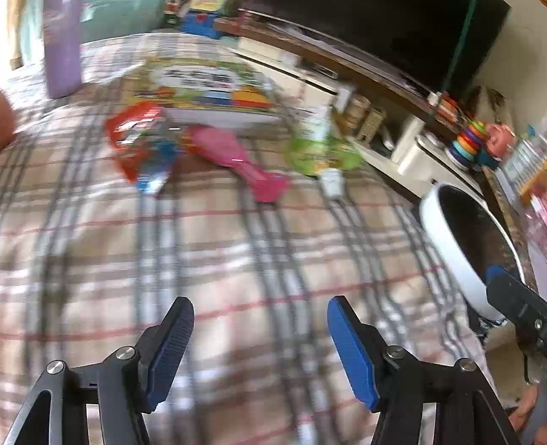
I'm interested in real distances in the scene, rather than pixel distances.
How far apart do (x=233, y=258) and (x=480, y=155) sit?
1253 millimetres

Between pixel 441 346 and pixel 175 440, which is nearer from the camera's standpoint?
pixel 175 440

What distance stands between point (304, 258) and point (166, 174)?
12.8cm

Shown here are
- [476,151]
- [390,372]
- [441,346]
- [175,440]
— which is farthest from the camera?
[476,151]

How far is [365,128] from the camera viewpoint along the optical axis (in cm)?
114.4

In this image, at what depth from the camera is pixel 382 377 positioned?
0.216 feet

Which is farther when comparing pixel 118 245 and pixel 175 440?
pixel 118 245

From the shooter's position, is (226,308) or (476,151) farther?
(476,151)

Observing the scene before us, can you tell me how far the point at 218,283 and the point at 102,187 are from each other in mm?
125

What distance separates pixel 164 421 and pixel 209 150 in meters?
0.210

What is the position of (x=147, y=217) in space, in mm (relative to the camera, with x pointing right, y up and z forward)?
(-91, 4, 177)

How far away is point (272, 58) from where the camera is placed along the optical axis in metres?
1.091

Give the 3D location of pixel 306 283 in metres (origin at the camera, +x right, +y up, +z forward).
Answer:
(0.023, -0.042, 0.180)

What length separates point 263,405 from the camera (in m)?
0.121

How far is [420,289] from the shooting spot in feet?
0.681

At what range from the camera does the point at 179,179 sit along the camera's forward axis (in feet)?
0.684

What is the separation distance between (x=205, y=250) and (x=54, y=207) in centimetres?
13.1

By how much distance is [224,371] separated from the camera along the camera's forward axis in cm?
12.8

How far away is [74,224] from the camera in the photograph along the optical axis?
153 mm

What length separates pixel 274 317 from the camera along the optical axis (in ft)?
0.517

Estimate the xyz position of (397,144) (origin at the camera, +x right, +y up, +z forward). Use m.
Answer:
(0.614, 0.387, 1.167)

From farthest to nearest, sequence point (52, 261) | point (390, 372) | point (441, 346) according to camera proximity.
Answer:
point (441, 346), point (52, 261), point (390, 372)

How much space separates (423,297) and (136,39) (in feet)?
2.128
